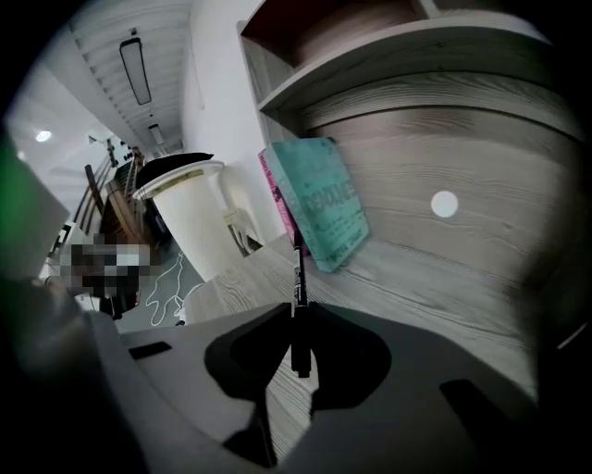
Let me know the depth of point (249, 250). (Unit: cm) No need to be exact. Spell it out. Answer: One hundred eighteen centimetres
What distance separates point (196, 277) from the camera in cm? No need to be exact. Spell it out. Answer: One hundred five centimetres
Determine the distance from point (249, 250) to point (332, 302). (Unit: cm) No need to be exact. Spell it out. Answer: One hundred nine centimetres
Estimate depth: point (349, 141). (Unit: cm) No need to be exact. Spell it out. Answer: Twenty-six centimetres
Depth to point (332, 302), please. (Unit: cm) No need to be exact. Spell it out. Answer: Twenty-one centimetres
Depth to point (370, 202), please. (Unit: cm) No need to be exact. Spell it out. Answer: Thirty centimetres
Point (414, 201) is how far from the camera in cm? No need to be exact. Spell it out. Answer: Twenty-two centimetres
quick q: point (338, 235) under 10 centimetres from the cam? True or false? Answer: False
